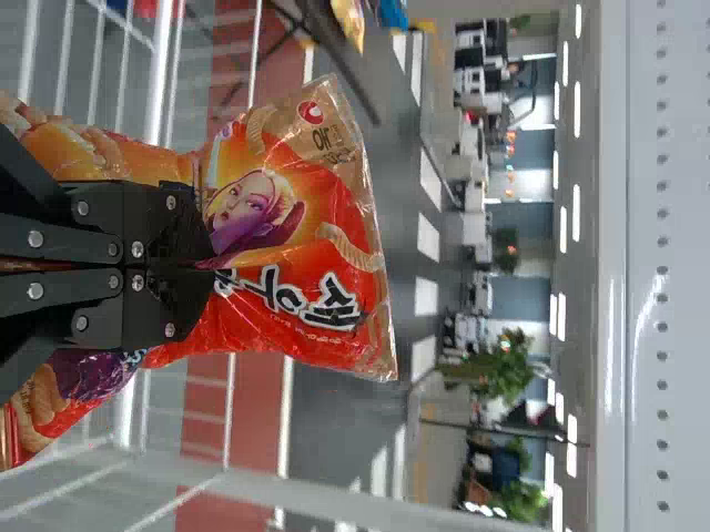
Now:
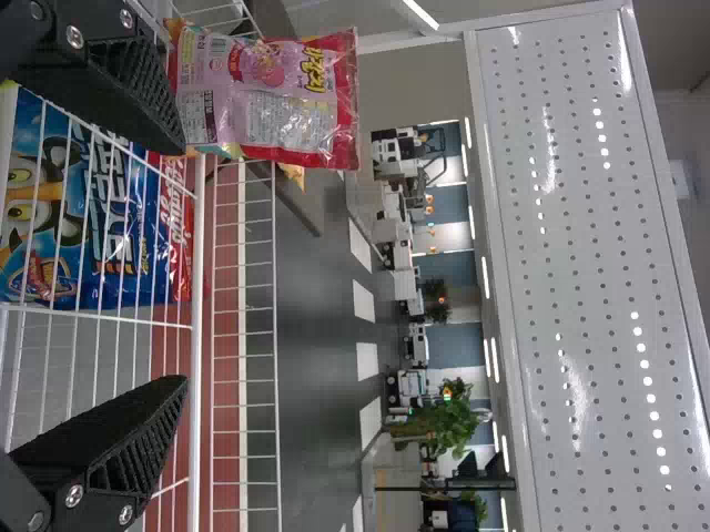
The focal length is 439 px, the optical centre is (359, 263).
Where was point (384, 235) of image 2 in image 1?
[457, 172]
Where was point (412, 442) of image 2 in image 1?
[462, 384]
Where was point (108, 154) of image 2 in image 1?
out of view
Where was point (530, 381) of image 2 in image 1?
[641, 97]
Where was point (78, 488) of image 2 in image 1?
on the gripper
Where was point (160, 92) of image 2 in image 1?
moved
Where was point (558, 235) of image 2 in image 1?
out of view
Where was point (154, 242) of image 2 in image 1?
out of view
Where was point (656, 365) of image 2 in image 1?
out of view
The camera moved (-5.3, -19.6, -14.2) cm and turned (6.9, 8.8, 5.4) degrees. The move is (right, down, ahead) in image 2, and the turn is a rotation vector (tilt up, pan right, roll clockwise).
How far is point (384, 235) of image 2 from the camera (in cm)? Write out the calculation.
Match in image 1: (457, 172)
Lens distortion: small
Without the rotation = (457, 172) rotated by (-6.9, -8.8, -5.4) degrees = (381, 222)
Disparity in y = 222 - 235 = -13 px
Pixels from centre = 222 - 263 = -41 px
Depth = (focal length * move down - pixels from centre * move ahead) / disparity = (439 * (-19.6) - (-41) * (-14.2)) / (-13) = (-8604.4 - 582.2) / (-13) = -9186.6 / (-13) = 706.7 cm
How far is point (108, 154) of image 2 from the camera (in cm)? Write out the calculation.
Match in image 1: out of view, so can't triangulate
Estimated depth: about 45.4 cm
